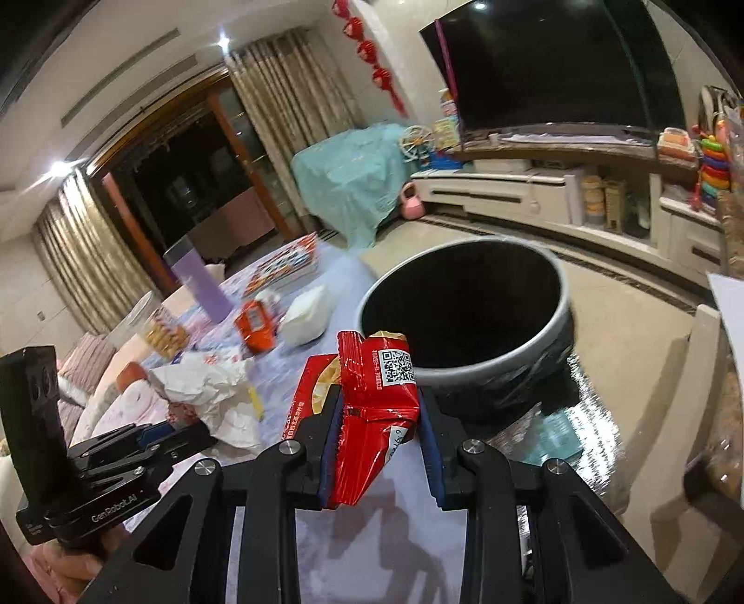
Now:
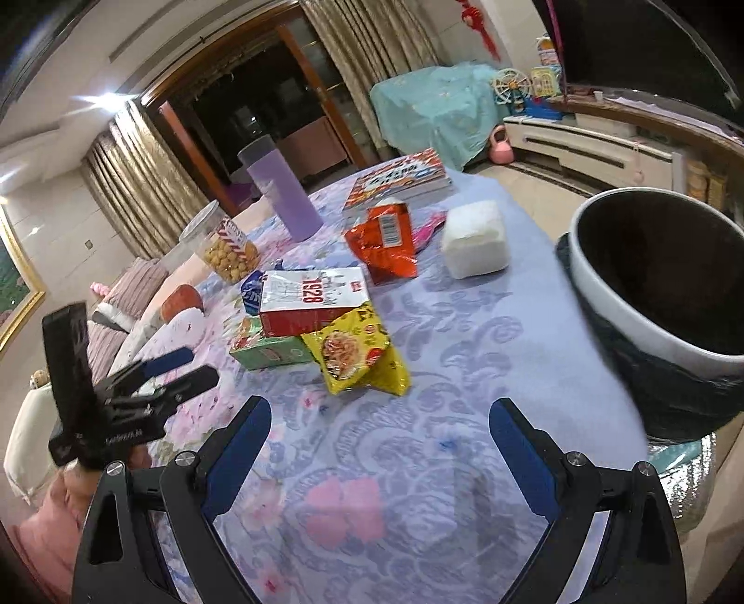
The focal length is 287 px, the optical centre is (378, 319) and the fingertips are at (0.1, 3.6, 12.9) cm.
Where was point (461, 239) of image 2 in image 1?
[289, 322]
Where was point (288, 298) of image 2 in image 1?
[194, 371]
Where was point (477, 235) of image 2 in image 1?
[300, 316]
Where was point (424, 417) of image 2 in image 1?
[268, 434]
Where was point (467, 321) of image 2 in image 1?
[295, 375]
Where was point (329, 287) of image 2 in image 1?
[219, 361]
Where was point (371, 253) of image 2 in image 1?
[246, 335]
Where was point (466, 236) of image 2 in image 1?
[293, 319]
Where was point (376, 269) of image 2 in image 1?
[250, 346]
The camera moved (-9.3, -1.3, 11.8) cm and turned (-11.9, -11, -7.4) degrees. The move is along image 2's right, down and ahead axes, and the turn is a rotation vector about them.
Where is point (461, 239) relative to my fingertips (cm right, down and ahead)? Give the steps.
In image 1: (289, 322)
Lens distortion: too large to triangulate
Depth by eye ≈ 19.6 cm
Right of the camera ≈ 6.0 cm
Down from the camera ≈ -5.8 cm
Offset = (right, down, depth) − fingertips = (6.0, -5.8, 19.6) − (0.1, 3.6, 12.9) = (5.9, -9.4, 6.7) cm
Would the fingertips close on that exact spot? no
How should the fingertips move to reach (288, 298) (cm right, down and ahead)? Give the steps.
In image 1: (194, 371)
Lens distortion: too large to triangulate
Depth by eye ≈ 21.1 cm
Right of the camera ≈ -6.8 cm
Down from the camera ≈ -1.7 cm
Offset = (right, down, depth) − fingertips = (-6.8, -1.7, 21.1) − (0.1, 3.6, 12.9) = (-6.9, -5.3, 8.2) cm
Would the fingertips close on that exact spot? no
